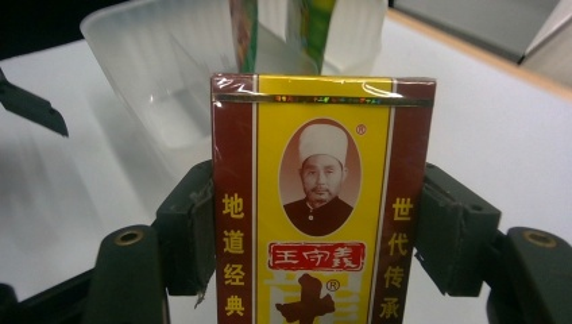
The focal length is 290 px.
[INFO] the spot at x=368, y=97 observed depth: 73 millimetres
[INFO] farther one between the spot at x=127, y=132 and the spot at x=104, y=199: the spot at x=127, y=132
[INFO] the spot at x=375, y=305 camera range: 85 millimetres
